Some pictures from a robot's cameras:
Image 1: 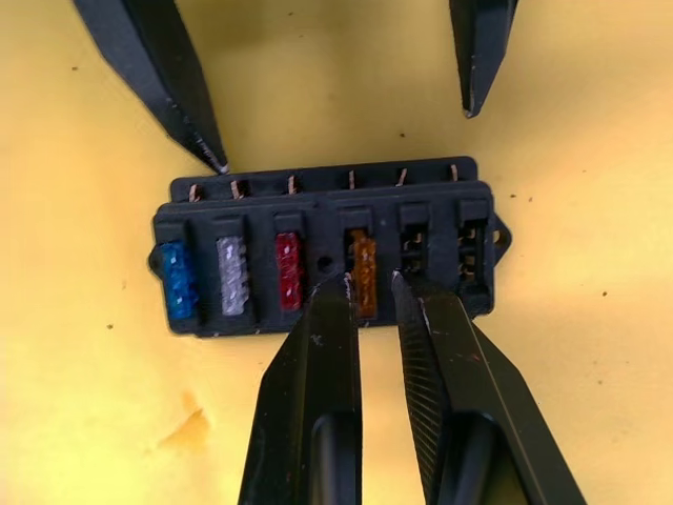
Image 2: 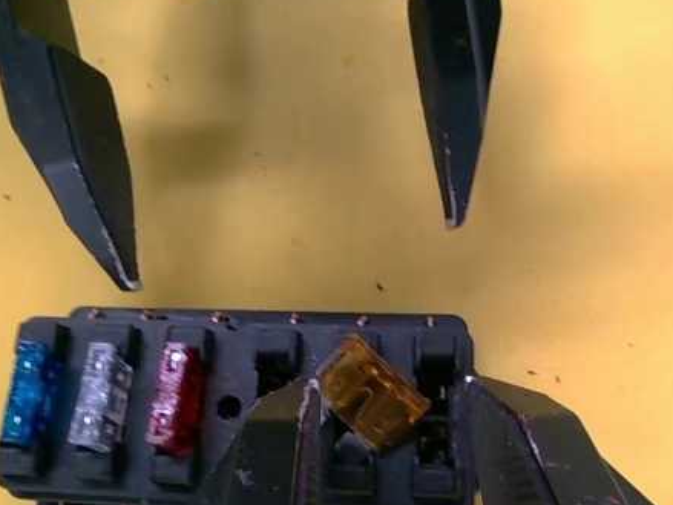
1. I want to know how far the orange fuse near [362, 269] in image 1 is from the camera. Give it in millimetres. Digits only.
108
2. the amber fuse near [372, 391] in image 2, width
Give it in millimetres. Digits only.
14
